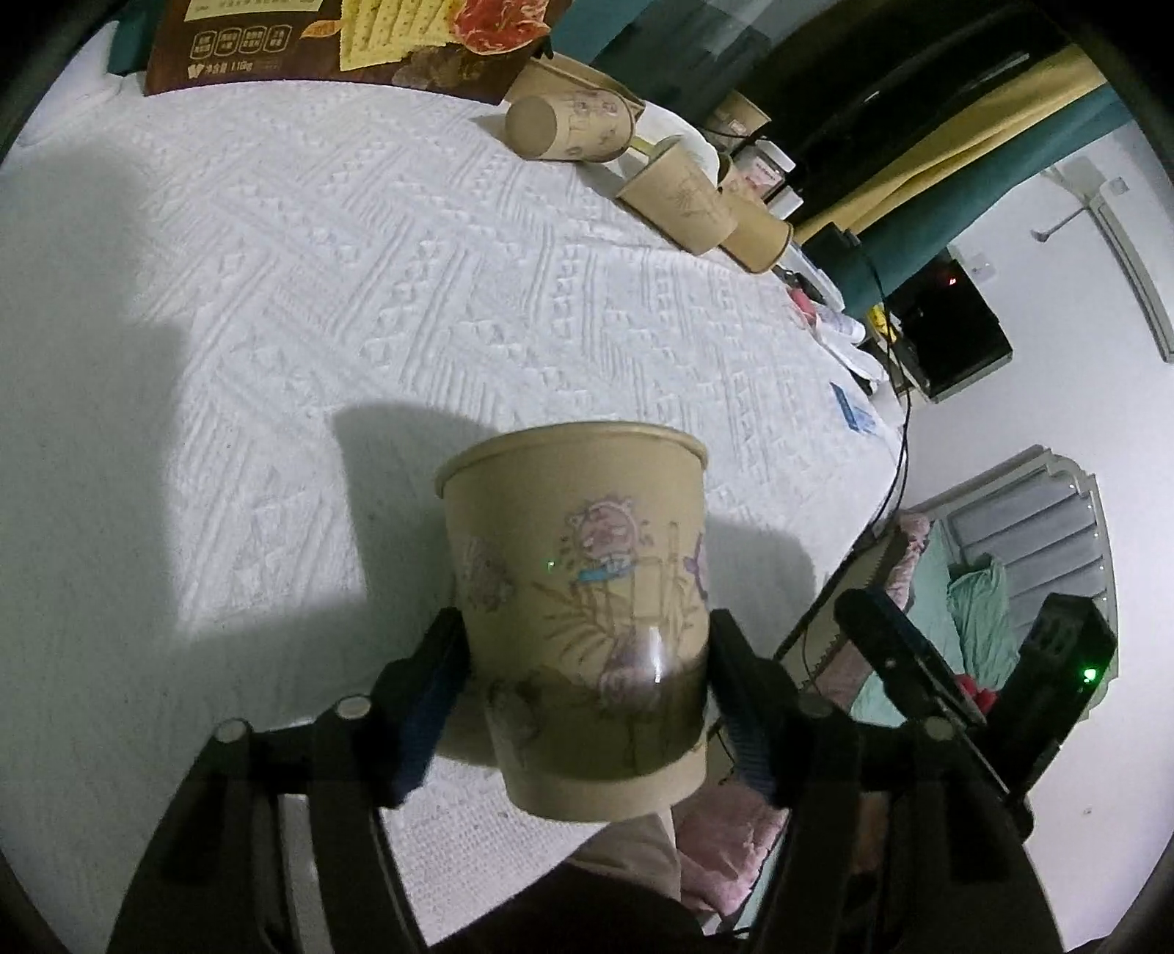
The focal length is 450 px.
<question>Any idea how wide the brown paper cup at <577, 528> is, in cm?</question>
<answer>5.3 cm</answer>
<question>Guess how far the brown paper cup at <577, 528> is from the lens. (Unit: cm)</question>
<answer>8.5 cm</answer>
